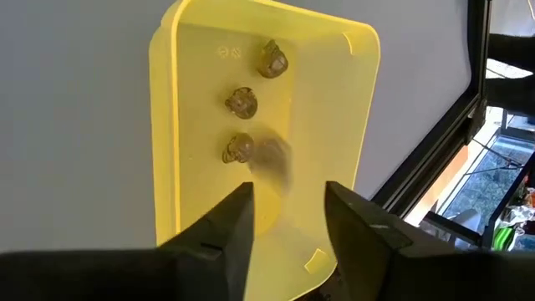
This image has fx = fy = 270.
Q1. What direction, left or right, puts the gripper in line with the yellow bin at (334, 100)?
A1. right

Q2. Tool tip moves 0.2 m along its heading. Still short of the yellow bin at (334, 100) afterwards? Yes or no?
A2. No.

